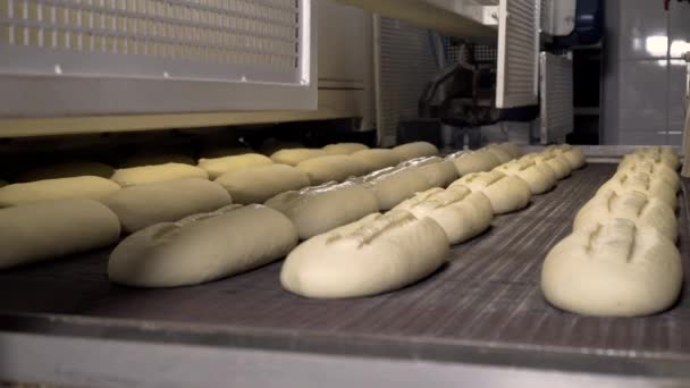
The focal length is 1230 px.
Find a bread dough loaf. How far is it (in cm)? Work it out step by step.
Position in the image: (203, 249)
Edges: (108, 267), (294, 228)
Span in the image = √((294 − 108)² + (267 − 228)²) = 190 px
Physical span ≈ 24.0 cm
Depth = focal length × physical span / span in the image = 1230 × 24.0 / 190 = 155.4 cm
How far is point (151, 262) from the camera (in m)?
1.50
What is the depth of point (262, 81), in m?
1.73
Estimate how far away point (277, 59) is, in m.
1.78
